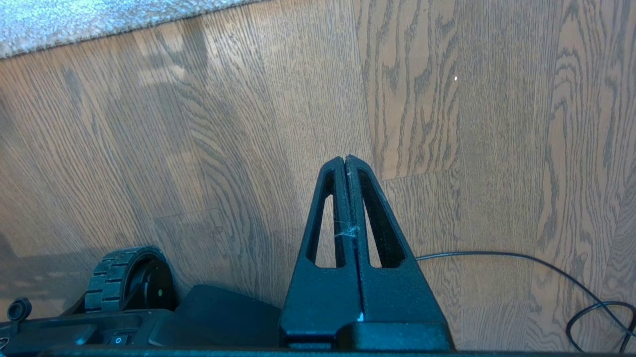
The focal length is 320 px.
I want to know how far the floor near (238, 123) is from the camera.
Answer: 0.452 metres.
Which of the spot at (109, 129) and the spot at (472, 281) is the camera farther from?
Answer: The spot at (472, 281).
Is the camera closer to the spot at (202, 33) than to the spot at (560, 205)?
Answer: Yes.
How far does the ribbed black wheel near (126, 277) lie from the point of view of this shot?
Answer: 0.454 metres.
